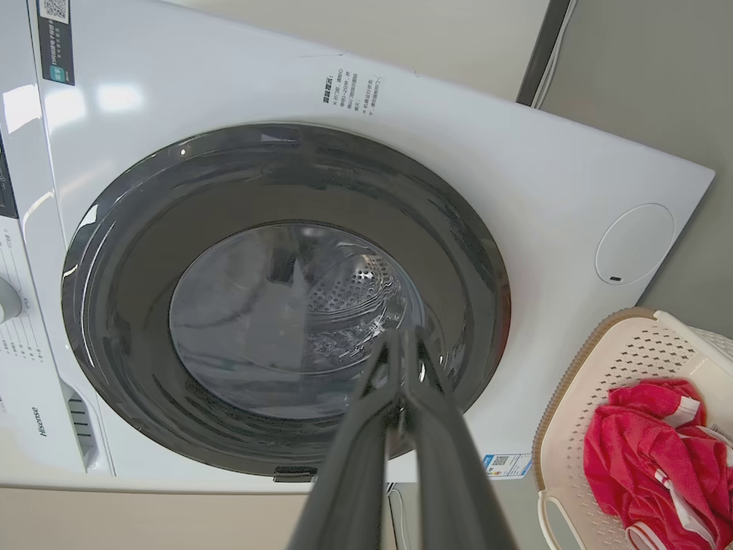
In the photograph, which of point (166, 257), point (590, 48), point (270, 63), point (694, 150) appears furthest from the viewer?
point (590, 48)

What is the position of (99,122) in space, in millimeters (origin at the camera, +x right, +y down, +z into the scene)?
(-237, -135, 340)

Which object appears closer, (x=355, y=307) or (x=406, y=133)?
(x=406, y=133)

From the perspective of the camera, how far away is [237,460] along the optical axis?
1.765ft

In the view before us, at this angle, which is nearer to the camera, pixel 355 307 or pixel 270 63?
pixel 270 63

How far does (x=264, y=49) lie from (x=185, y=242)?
7.48 inches

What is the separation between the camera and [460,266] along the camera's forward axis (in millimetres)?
390

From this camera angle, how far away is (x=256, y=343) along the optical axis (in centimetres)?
51.5

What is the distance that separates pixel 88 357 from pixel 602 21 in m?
0.96

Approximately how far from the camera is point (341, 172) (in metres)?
0.33

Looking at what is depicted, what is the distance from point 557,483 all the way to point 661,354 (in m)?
0.22

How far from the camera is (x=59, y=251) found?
1.326 ft

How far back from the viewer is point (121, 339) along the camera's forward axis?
16.61 inches

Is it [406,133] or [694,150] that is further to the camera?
[694,150]

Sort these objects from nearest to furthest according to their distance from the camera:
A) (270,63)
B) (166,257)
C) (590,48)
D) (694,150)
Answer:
(270,63) < (166,257) < (694,150) < (590,48)

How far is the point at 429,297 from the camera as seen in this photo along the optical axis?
1.394 feet

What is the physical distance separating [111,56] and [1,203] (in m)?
0.19

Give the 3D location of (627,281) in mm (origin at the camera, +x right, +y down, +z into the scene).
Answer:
(343, 9, 459)

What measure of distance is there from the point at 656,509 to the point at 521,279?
0.987ft

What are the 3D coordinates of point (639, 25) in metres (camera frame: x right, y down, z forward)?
(0.450, -0.414, 0.557)

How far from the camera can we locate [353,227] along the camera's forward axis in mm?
366

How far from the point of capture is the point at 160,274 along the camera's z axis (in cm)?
39.2

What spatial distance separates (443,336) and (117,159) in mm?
386
